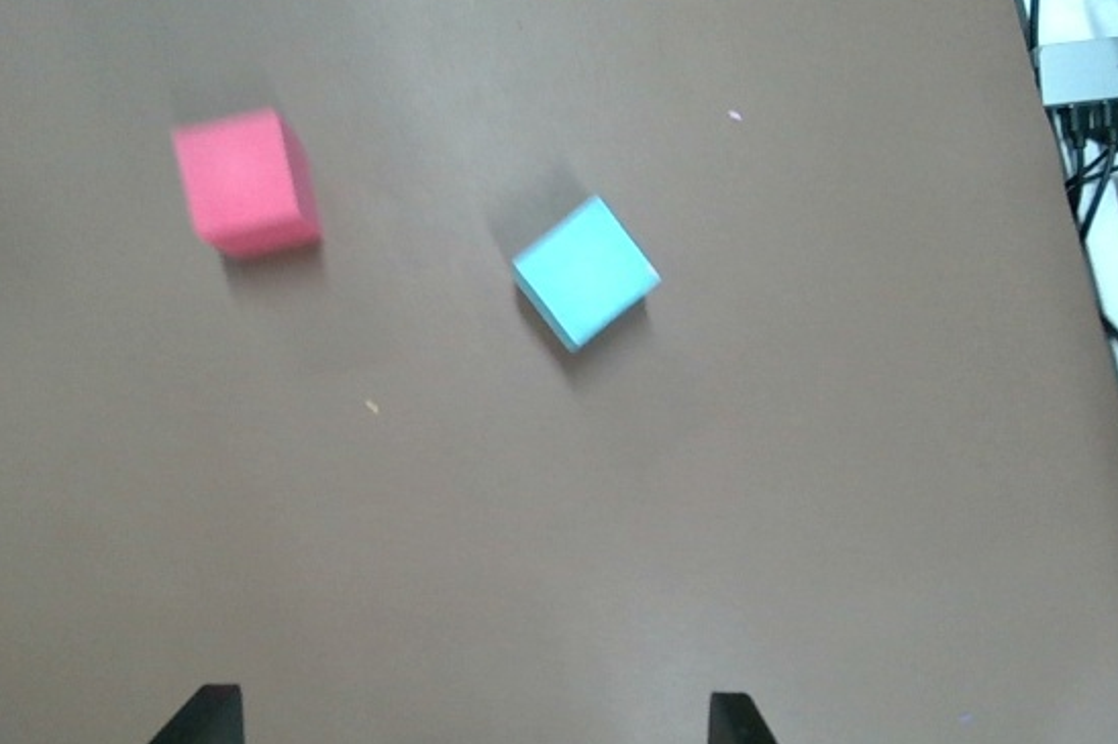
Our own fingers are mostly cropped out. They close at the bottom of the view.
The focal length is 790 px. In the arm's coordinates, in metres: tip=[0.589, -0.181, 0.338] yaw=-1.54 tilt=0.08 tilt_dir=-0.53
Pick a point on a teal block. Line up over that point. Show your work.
Teal block: at (586, 272)
Going straight down, the gripper lands at: (490, 519)
Gap right in the picture ≈ 0.057 m
Gap up in the picture ≈ 0.145 m
Picture right, in the arm's axes = (cos(yaw), sin(yaw)) = (cos(-1.54), sin(-1.54)) = (0.031, -1.000)
Picture up, in the arm's axes = (-sin(yaw), cos(yaw)) = (1.000, 0.031)
Move = gap right · picture right + gap up · picture up = 0.057 · (0.031, -1.000) + 0.145 · (1.000, 0.031) = (0.147, -0.053) m
New position = tip + move = (0.589, -0.181) + (0.147, -0.053) = (0.736, -0.234) m
Length of the move = √(0.147² + (-0.053)²) = 0.156 m
Lined up to begin with (within 0.02 m)? 0.156 ≥ 0.02, so no
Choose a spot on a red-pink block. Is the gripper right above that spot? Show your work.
Red-pink block: at (245, 176)
Going straight down, the gripper lands at: (490, 519)
Gap right in the picture ≈ -0.132 m
Gap up in the picture ≈ 0.201 m
Picture right, in the arm's axes = (cos(yaw), sin(yaw)) = (cos(-1.54), sin(-1.54)) = (0.031, -1.000)
Picture up, in the arm's axes = (-sin(yaw), cos(yaw)) = (1.000, 0.031)
Move = gap right · picture right + gap up · picture up = -0.132 · (0.031, -1.000) + 0.201 · (1.000, 0.031) = (0.197, 0.138) m
New position = tip + move = (0.589, -0.181) + (0.197, 0.138) = (0.786, -0.043) m
Length of the move = √(0.197² + 0.138²) = 0.241 m
Lined up (within 0.02 m)? 0.241 ≥ 0.02, so no
